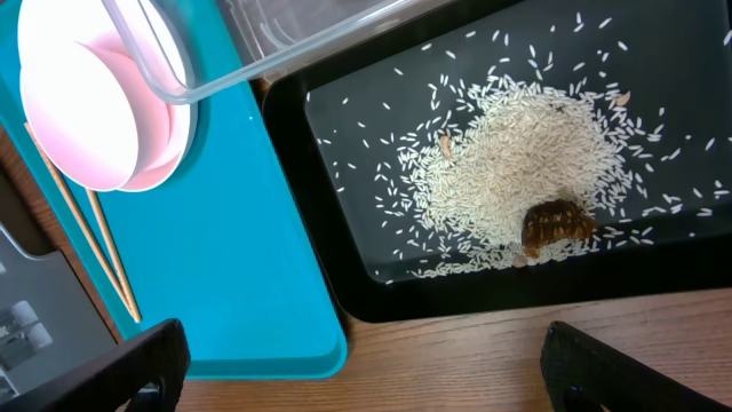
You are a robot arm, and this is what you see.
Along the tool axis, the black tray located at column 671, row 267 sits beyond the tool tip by 11.3 cm.
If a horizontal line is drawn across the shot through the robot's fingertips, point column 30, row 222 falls above it.
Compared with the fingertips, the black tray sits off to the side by 18.3 cm to the right.
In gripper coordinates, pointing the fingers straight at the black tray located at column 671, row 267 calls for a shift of 18.3 cm to the right and 5.4 cm down.
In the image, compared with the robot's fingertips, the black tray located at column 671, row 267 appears higher.
